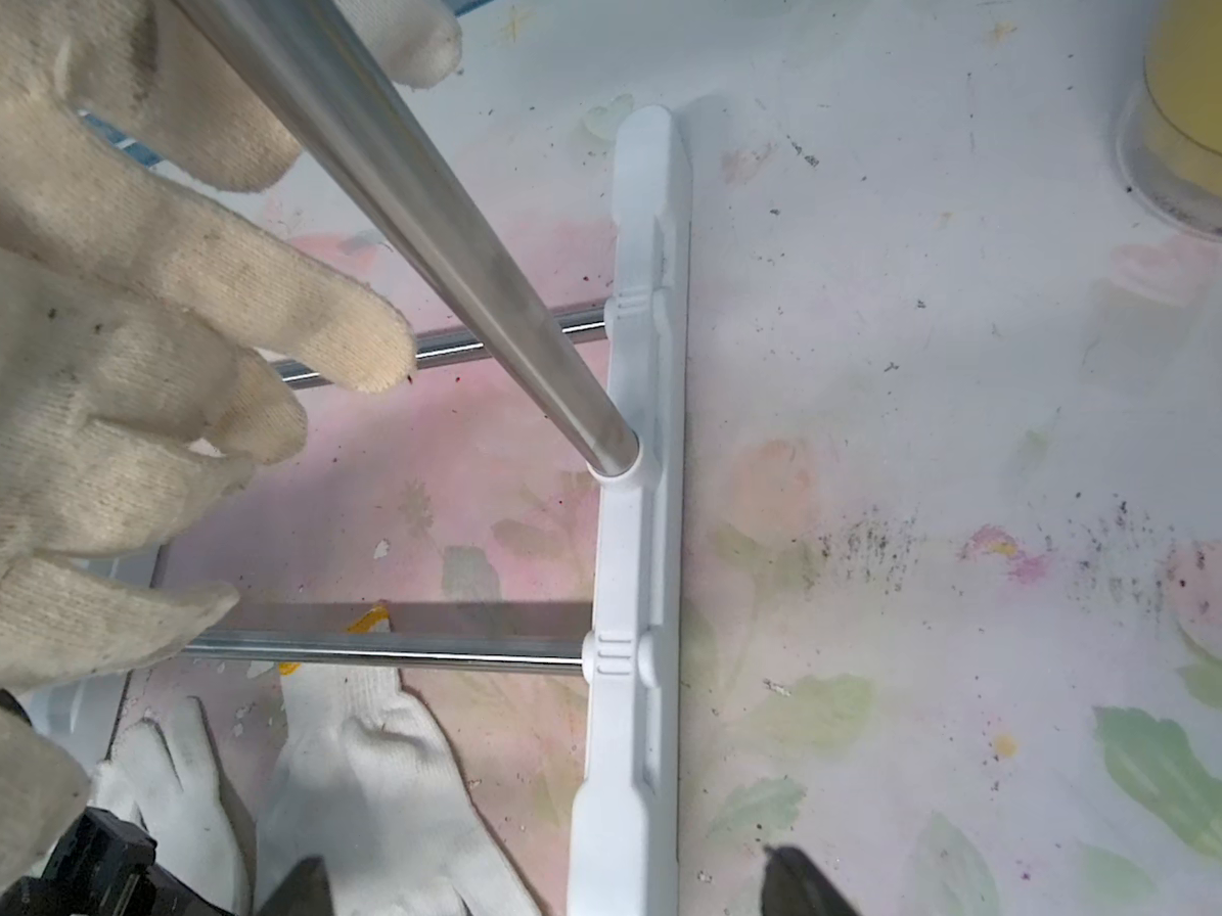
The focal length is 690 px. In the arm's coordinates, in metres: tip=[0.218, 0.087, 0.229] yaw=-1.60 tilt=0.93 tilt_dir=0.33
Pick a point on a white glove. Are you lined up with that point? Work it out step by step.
White glove: pixel (367, 793)
Going straight down, the gripper lands at: (764, 820)
Gap right in the image ≈ -0.188 m
Gap up in the image ≈ 0.008 m
Image right, in the arm's axes = (cos(yaw), sin(yaw)) = (cos(-1.60), sin(-1.60)) = (-0.029, -1.000)
Image up, in the arm's axes = (-sin(yaw), cos(yaw)) = (1.000, -0.029)
Move = gap right × image right + gap up × image up = -0.188 × (-0.029, -1.000) + 0.008 × (1.000, -0.029) = (0.013, 0.188) m
Target = tip + move = (0.218, 0.087) + (0.013, 0.188) = (0.231, 0.275) m
Distance to move = √(0.013² + 0.188²) = 0.188 m
Lined up (within 0.02 m)? 0.188 ≥ 0.02, so no
